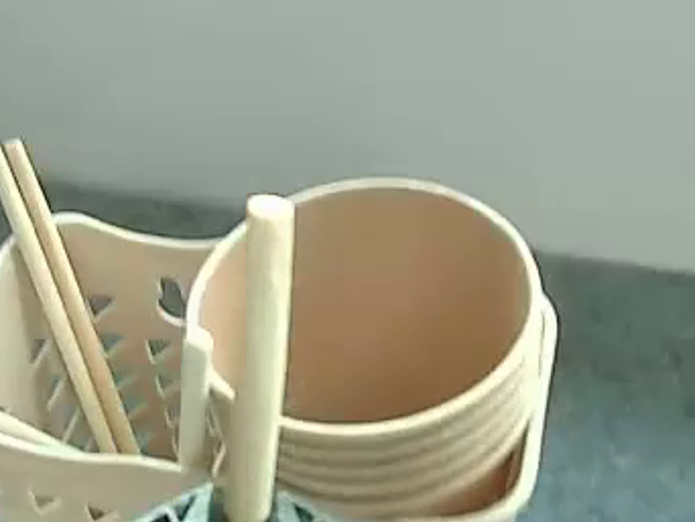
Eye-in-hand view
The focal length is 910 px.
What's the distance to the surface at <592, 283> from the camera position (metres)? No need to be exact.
0.46 metres, roughly.

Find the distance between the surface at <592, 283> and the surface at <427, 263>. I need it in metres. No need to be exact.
I get 0.26 metres.

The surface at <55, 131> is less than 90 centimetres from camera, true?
Yes.

